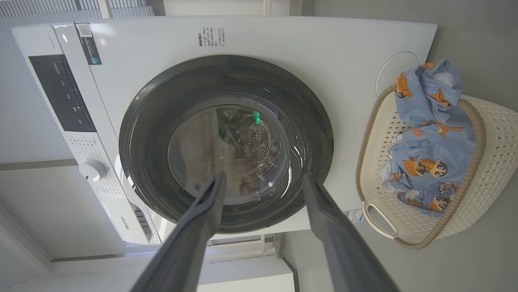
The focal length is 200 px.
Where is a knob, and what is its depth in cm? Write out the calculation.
Location: (93, 169)
Edges: (86, 160), (100, 179)
Size in pixels = sqrt((100 - 86)^2 + (179 - 160)^2) = 24 px
Actual size: about 5.1 cm
Depth = focal length * actual size / size in pixels = 200 * 5.1 / 24 = 42.5 cm
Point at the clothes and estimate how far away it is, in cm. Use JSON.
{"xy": [433, 154], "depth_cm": 35.8}
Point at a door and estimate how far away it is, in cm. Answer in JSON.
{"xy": [227, 142], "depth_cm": 49.5}
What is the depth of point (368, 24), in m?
0.367
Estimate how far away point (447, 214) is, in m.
0.277
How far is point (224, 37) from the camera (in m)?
0.347
